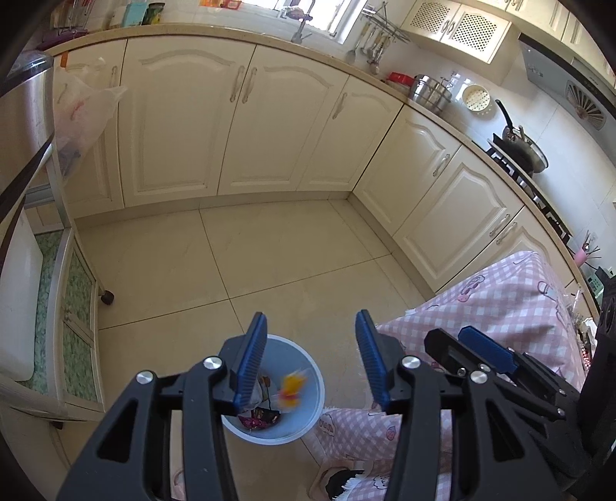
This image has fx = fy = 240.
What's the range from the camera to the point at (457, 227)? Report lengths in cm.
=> The depth is 97.2 centimetres.
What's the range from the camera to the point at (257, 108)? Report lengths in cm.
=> The depth is 74.1 centimetres.
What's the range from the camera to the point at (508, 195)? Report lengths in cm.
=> The depth is 73.0 centimetres.
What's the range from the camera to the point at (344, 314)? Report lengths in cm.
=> The depth is 95.0 centimetres.
